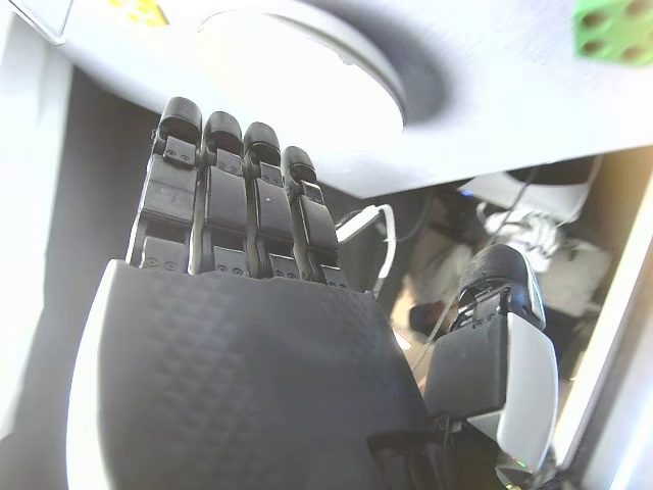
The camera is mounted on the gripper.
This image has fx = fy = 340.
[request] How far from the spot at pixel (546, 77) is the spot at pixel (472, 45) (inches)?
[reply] 2.1 inches.
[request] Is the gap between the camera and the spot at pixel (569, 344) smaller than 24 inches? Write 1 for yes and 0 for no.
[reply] 0
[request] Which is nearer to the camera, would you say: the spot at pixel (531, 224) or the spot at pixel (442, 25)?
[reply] The spot at pixel (442, 25).
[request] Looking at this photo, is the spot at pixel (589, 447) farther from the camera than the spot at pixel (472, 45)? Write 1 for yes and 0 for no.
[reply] 1
